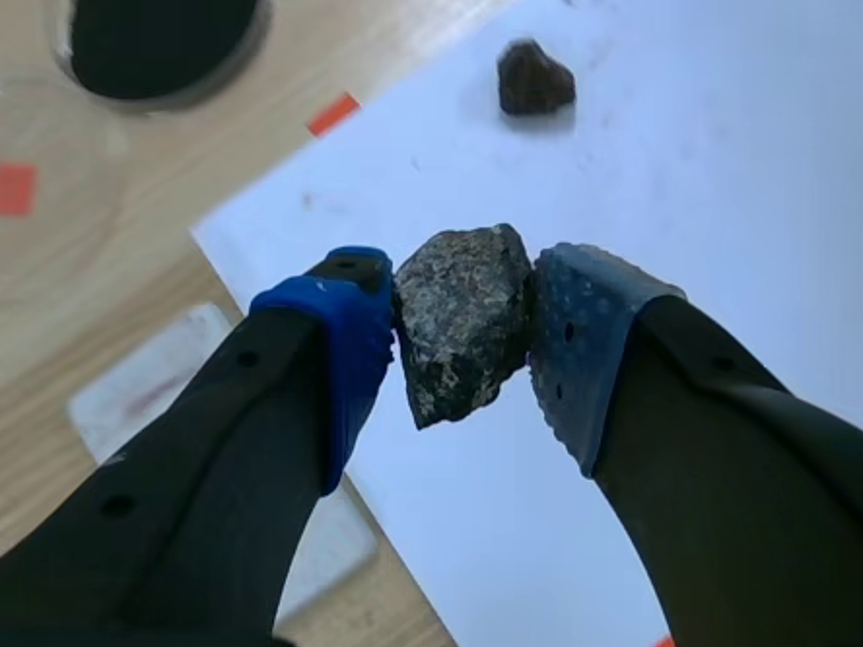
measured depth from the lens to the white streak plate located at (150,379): 25.8 cm
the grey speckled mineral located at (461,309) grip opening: 2.5 cm
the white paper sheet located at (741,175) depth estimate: 25.7 cm
